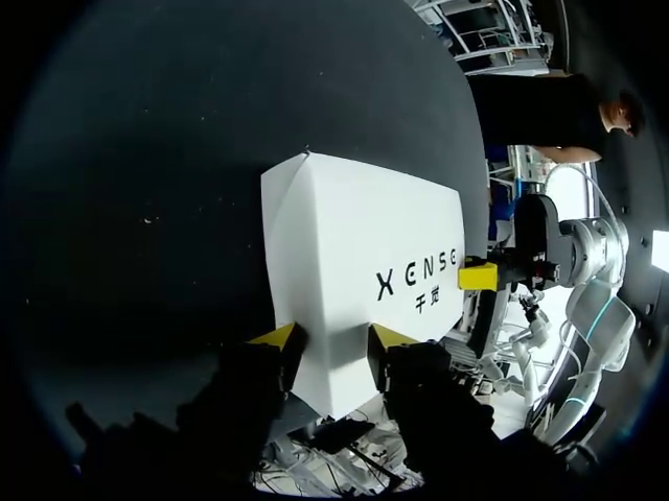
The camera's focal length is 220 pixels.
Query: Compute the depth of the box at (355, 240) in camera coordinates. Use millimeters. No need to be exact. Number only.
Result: 100
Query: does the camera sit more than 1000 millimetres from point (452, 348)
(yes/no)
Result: yes
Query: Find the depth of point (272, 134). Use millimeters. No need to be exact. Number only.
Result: 114
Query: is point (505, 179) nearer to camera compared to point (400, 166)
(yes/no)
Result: no
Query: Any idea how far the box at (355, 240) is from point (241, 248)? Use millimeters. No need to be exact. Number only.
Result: 60
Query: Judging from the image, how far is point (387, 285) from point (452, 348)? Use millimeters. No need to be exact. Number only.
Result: 1999
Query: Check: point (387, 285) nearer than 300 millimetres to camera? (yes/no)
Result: yes
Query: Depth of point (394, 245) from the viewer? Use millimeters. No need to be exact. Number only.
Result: 121
